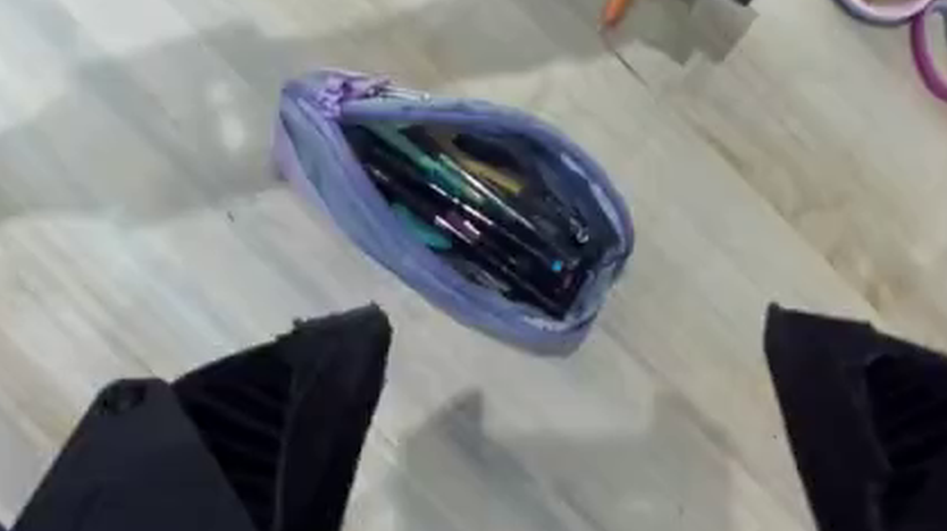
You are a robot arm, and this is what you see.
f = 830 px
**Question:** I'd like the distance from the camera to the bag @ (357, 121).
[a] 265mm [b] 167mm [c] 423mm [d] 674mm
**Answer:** c

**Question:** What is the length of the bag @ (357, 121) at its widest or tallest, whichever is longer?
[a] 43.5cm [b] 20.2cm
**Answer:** b

